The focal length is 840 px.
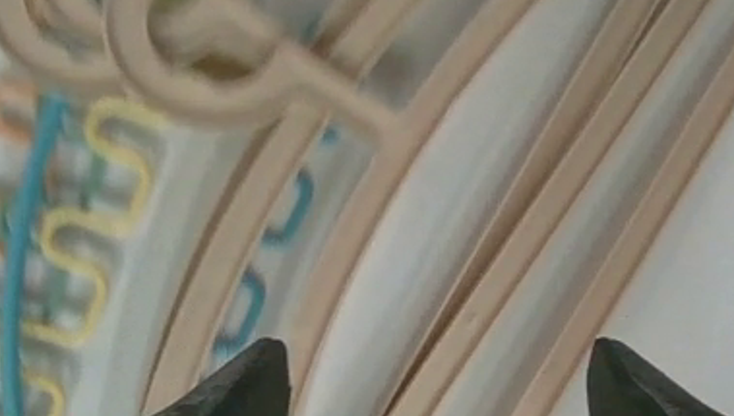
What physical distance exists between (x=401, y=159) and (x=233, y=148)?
72 millimetres

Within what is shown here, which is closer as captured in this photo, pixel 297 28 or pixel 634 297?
pixel 634 297

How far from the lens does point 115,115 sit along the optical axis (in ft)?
1.164

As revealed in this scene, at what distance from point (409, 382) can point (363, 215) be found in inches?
2.74

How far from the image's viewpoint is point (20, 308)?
341 mm

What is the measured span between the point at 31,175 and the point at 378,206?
131 millimetres

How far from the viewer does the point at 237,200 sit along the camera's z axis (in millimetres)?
330

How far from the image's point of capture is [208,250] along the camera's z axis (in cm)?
32.8

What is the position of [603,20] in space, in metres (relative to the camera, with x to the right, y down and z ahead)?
(0.100, -0.079, 0.349)

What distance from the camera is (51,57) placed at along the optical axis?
328 mm

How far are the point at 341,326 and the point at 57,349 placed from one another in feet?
0.378

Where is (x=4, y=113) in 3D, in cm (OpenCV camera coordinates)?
(-14.8, -3.8, 36.2)

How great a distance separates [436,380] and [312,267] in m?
0.069

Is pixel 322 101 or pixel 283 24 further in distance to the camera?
pixel 283 24

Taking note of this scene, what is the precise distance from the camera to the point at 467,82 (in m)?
0.345

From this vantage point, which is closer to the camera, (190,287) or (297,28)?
(190,287)

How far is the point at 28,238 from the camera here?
0.346 m

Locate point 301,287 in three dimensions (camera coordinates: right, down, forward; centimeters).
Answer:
(-2.6, 3.3, 34.7)

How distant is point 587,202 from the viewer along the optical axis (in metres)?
0.339

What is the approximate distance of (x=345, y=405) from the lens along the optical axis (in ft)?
1.103

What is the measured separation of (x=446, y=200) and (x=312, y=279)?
0.209 feet
